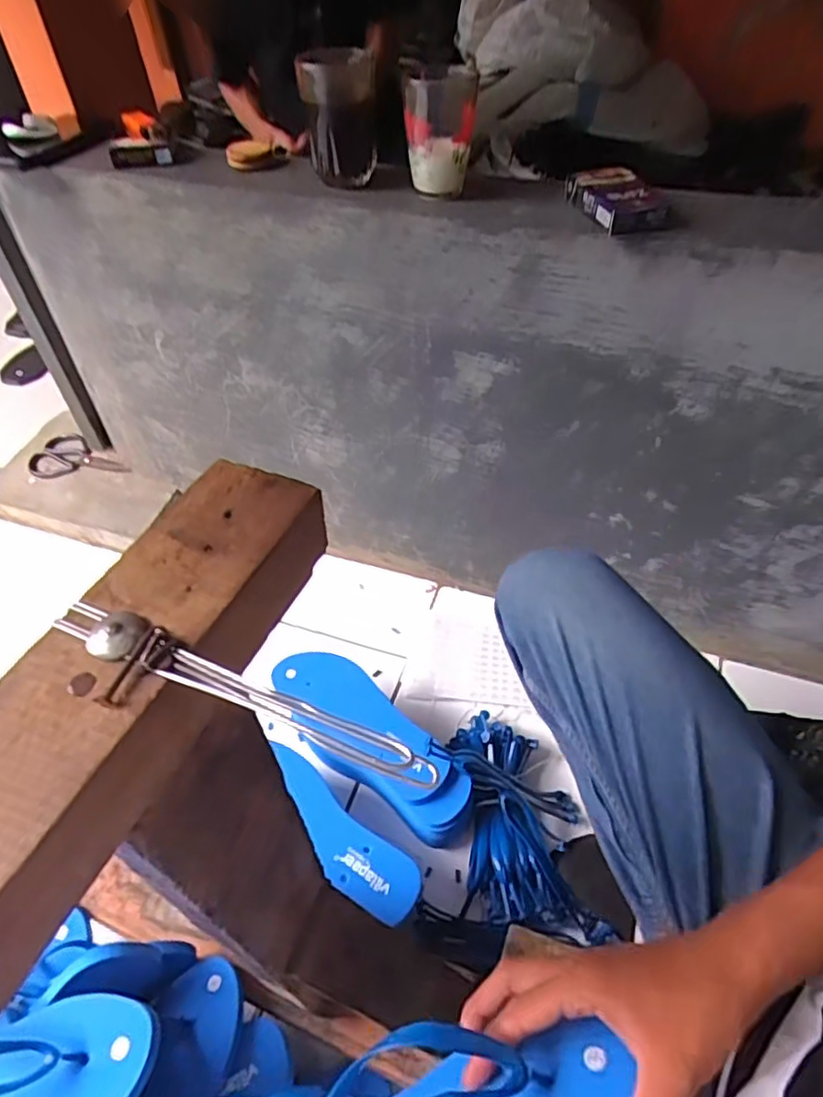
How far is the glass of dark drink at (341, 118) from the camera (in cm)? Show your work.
Edges: (334, 47), (337, 187)
Actual size ≈ 13.6 cm
Size in pixels = sqrt((337 - 334)^2 + (187 - 47)^2) = 140 px
Focal length ≈ 630 px
Depth = focal length * actual size / size in pixels = 630 * 13.6 / 140 = 61.2 cm
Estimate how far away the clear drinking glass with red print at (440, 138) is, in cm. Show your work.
Edges: (440, 68), (440, 196)
Actual size ≈ 11.9 cm
Size in pixels = 196 - 68 = 128 px
Depth = focal length * actual size / size in pixels = 630 * 11.9 / 128 = 58.6 cm
